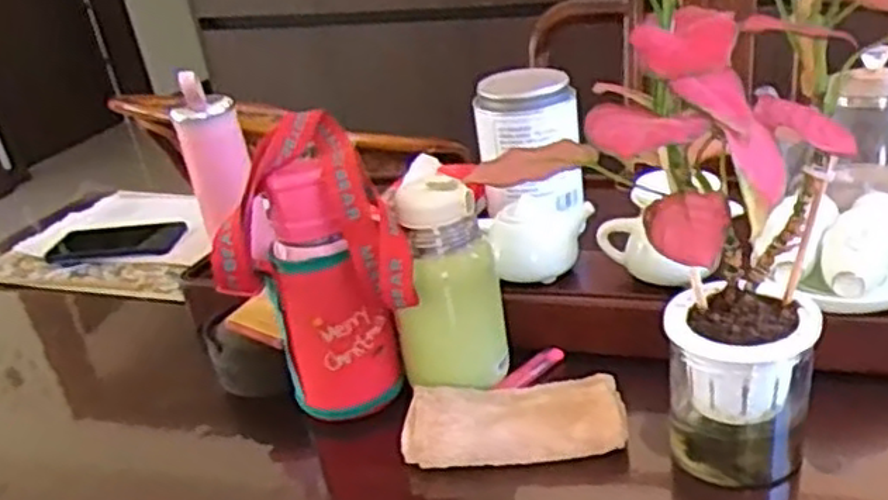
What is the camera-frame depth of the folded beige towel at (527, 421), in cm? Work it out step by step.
Edges: (401, 432), (626, 415)
Actual size across the line of sight ≈ 18.3 cm
Size in pixels = sqrt((626 - 401)^2 + (432 - 415)^2) = 226 px
Focal length ≈ 860 px
Distance = focal length * actual size / size in pixels = 860 * 18.3 / 226 = 69.6 cm
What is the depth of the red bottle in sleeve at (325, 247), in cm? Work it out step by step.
Edges: (255, 150), (396, 399)
Actual size across the line of sight ≈ 23.8 cm
Size in pixels = sqrt((396 - 255)^2 + (399 - 150)^2) = 286 px
Distance = focal length * actual size / size in pixels = 860 * 23.8 / 286 = 71.6 cm
